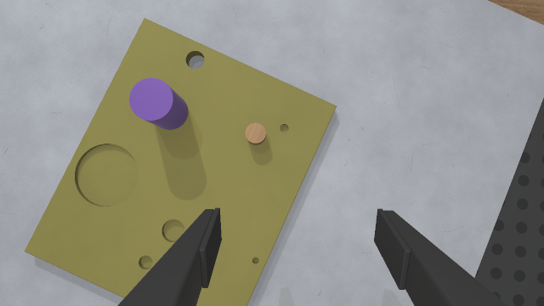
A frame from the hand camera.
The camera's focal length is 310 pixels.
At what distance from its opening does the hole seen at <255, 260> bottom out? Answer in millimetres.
5
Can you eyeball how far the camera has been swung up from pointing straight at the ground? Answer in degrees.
4
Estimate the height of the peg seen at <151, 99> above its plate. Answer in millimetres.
40
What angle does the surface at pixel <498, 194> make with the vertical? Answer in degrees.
90
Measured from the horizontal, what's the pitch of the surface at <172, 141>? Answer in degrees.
0
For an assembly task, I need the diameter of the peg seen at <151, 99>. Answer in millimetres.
28
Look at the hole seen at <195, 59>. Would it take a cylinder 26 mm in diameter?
No.
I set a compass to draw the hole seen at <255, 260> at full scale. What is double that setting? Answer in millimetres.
5
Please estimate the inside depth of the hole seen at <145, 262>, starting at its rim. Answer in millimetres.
4
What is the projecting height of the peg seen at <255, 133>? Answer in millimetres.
12
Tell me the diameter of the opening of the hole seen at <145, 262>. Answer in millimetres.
10
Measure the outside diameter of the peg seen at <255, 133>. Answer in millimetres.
15
